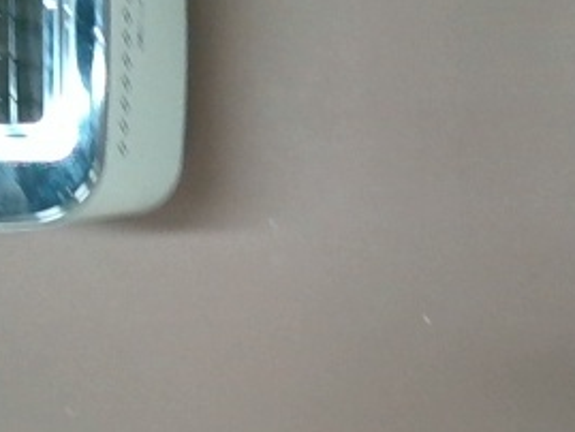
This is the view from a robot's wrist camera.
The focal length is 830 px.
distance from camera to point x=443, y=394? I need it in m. 0.629m.
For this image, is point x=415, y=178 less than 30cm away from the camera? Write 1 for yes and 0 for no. 0
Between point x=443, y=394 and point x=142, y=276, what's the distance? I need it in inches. 10.0in.
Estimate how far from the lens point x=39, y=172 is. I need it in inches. 19.3in.
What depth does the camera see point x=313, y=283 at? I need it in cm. 64.3cm.
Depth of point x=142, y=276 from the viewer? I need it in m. 0.667m.
